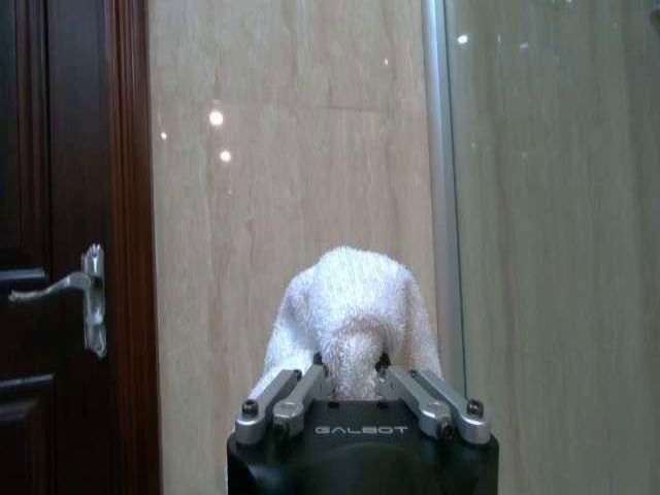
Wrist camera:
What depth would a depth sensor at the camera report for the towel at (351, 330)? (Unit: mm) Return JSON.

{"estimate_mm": 172}

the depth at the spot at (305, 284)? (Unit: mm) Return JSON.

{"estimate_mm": 209}

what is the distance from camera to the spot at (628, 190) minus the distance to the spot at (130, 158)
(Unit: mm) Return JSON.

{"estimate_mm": 283}

